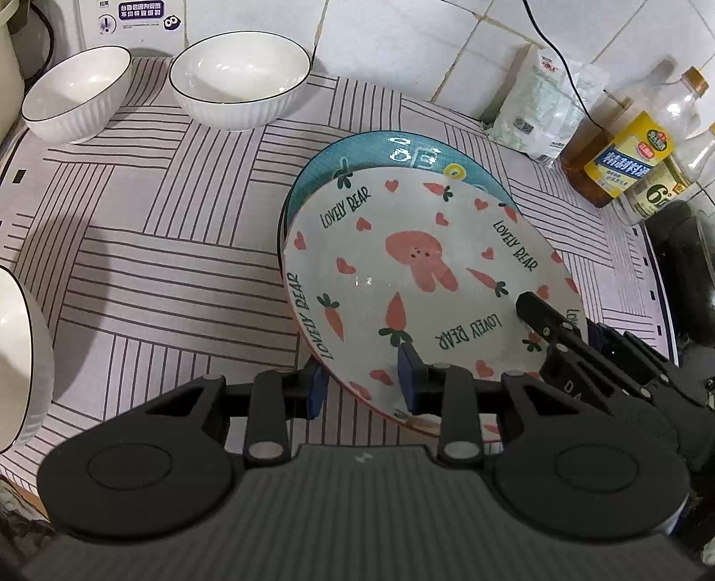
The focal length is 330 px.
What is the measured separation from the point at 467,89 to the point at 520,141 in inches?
3.46

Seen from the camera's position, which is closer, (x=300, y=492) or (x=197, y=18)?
(x=300, y=492)

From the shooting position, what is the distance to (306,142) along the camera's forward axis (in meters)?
0.28

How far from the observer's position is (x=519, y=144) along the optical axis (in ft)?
1.12

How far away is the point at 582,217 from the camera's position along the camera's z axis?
0.36 metres

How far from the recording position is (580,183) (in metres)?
0.37

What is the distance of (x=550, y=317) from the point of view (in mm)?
178

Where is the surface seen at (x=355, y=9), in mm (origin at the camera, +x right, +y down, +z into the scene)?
(-6, -263, 251)

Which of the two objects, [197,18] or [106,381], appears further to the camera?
[197,18]

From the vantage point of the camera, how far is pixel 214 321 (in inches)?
7.95

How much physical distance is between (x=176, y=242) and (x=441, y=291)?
18.7 cm

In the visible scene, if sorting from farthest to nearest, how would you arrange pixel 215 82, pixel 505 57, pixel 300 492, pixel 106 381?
pixel 505 57
pixel 215 82
pixel 106 381
pixel 300 492

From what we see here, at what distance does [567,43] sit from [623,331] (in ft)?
1.12

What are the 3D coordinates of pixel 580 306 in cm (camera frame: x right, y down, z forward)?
(14.8, 1.9, 19.1)

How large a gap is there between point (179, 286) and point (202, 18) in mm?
283

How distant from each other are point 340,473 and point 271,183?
23.5 cm

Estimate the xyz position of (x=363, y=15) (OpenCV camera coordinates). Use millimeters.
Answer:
(2, -260, 257)

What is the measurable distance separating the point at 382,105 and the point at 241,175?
0.559 feet

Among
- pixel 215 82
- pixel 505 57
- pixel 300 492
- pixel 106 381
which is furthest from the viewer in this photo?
pixel 505 57

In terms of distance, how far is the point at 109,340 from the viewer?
0.573ft

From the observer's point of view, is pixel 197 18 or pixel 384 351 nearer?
pixel 384 351

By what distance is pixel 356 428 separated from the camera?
0.662ft

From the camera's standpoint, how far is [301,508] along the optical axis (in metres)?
0.04
